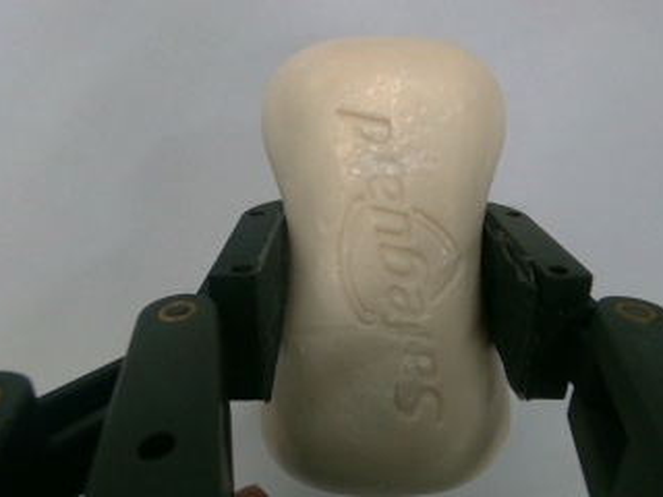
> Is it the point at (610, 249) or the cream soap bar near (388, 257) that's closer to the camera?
the cream soap bar near (388, 257)
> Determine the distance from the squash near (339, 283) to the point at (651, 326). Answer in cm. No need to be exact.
no squash in view
